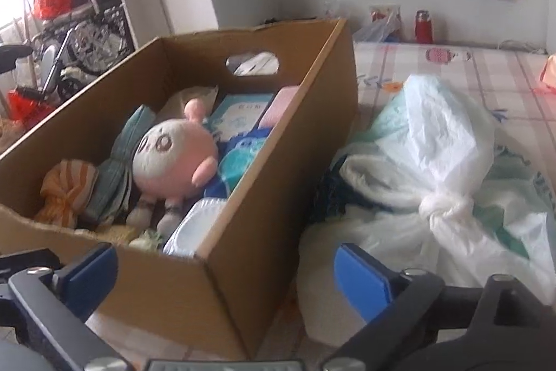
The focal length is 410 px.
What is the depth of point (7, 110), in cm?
200.3
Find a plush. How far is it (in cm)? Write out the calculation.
Pixel: (175, 160)
Endpoints: (138, 144), (201, 189)
Apparent size = √((201 - 138)² + (189 - 144)²) = 77 px
True size ≈ 7.8 cm
Distance from the camera = focal length · true size / apparent size = 410 · 7.8 / 77 = 41.5 cm
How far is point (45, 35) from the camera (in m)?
1.936
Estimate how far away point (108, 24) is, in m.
1.866
